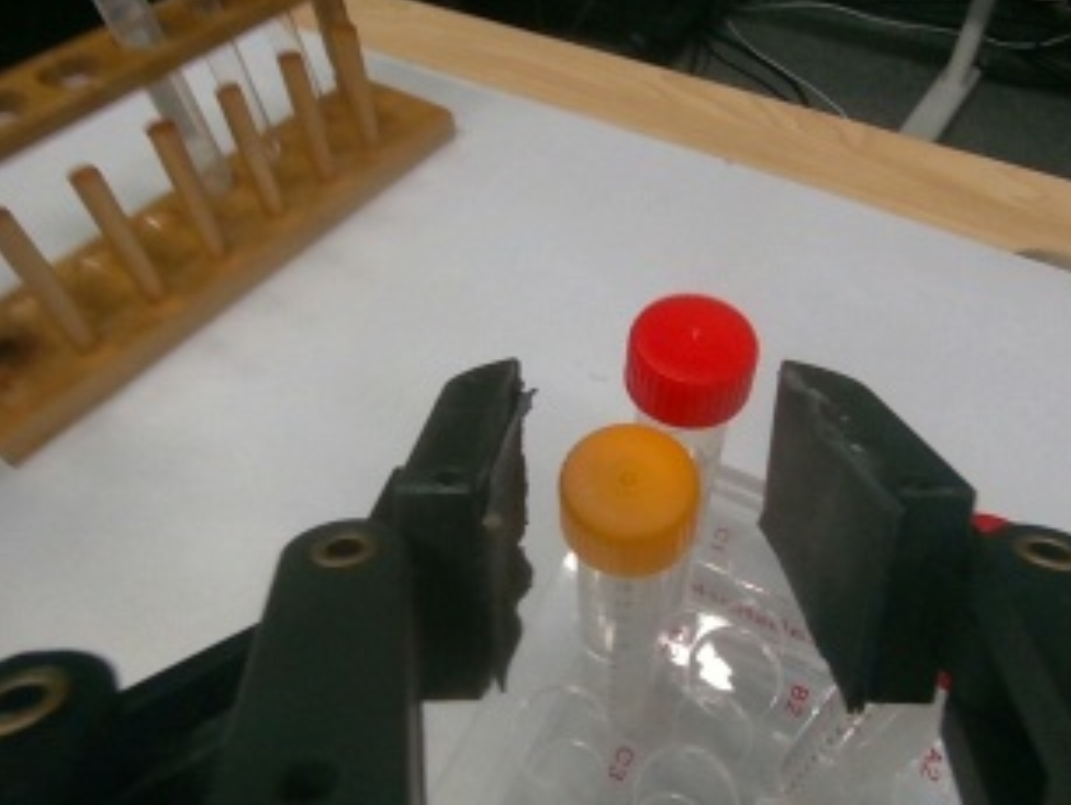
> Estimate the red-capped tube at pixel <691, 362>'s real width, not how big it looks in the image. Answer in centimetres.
2.0 centimetres
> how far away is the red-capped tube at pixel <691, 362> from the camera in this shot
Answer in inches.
4.6 inches
